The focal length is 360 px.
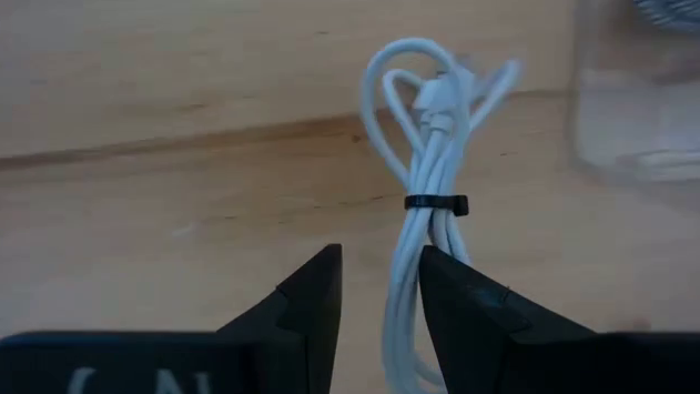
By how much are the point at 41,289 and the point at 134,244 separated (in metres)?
0.040

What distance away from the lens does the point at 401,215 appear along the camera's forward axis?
15.1cm

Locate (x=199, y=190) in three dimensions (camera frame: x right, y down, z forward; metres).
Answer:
(-0.058, -0.003, 0.138)

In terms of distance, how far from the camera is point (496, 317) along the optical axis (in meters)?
0.063

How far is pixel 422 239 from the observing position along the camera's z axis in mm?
105

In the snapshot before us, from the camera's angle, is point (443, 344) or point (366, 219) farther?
point (366, 219)

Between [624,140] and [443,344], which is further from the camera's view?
[624,140]

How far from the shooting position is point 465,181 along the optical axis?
15.1 cm

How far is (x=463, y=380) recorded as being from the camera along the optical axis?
7.5 centimetres

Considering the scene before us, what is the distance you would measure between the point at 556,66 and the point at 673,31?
52mm

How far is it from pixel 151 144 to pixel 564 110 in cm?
16.5

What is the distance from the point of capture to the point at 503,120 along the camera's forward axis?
0.484ft

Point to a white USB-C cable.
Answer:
(438, 159)

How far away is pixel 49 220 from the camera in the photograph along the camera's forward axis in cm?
13.3

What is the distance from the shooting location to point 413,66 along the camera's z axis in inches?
5.54

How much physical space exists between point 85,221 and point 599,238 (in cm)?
22.0

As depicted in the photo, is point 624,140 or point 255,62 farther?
point 624,140

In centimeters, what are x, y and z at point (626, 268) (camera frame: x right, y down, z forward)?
(13.5, 3.5, 17.2)
